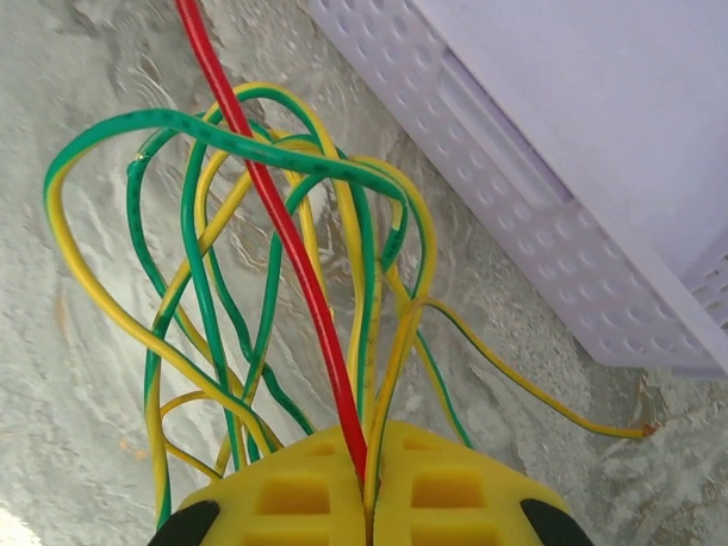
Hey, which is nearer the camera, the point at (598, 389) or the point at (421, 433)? the point at (421, 433)
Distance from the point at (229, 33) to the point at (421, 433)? 217 mm
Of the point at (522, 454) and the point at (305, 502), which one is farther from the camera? the point at (522, 454)
